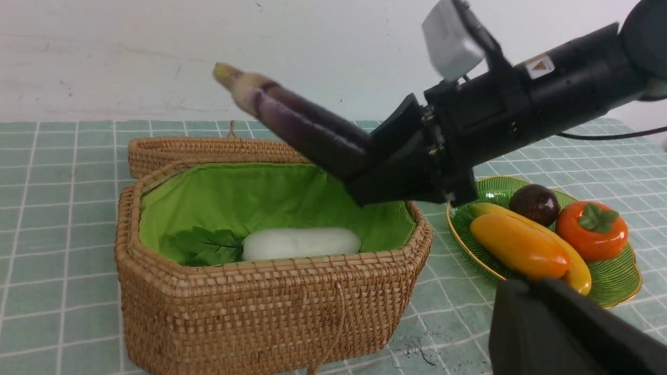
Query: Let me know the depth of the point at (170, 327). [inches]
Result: 14.5
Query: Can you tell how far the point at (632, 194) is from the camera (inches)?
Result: 34.0
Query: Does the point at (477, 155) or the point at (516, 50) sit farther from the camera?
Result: point at (516, 50)
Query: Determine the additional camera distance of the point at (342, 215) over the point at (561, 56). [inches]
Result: 7.7
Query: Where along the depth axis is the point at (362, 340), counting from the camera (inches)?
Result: 17.9
